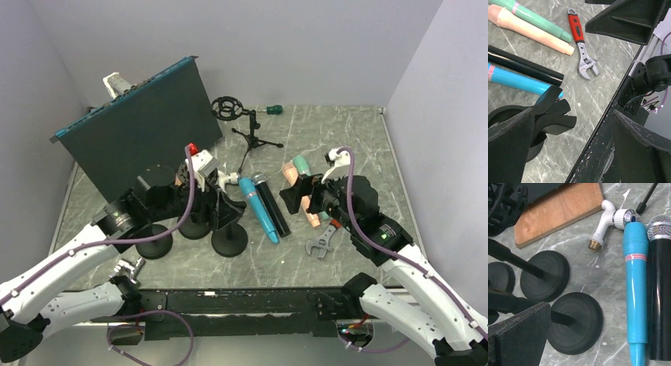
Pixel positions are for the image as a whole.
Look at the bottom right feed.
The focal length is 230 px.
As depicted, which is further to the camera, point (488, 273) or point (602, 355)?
point (488, 273)

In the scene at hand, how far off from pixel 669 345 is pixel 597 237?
0.232 meters

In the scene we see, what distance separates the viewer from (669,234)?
13.80 inches

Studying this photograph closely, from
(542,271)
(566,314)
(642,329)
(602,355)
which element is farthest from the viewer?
(542,271)

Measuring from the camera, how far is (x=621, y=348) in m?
0.368

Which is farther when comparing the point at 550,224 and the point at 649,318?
the point at 550,224

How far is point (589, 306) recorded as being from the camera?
0.406 metres

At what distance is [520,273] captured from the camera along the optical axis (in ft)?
1.747

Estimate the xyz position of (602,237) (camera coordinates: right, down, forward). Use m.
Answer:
(0.044, -0.070, 0.444)

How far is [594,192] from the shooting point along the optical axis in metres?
0.492

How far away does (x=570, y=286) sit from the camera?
45.8cm

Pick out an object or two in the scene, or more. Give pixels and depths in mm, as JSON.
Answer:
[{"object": "black microphone", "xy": [661, 295], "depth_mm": 331}]

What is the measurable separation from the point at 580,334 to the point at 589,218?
0.782ft

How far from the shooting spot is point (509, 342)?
106 mm

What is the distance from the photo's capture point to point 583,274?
453 mm

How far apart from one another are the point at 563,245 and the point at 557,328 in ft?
0.572

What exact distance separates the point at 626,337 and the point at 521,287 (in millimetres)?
239

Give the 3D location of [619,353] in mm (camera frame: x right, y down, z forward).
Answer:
(64, 128, 367)
